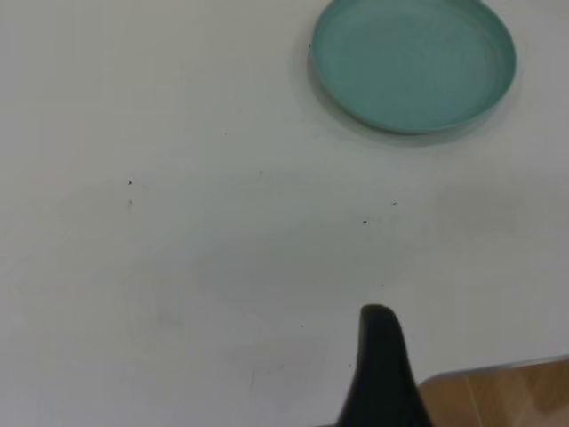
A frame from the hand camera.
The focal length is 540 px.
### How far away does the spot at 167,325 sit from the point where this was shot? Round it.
0.43 metres

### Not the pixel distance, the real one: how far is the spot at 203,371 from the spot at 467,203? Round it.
0.26 metres

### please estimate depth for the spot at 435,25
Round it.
0.56 metres

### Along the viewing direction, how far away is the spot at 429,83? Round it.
0.53 metres

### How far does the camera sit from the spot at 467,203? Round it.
0.48 metres

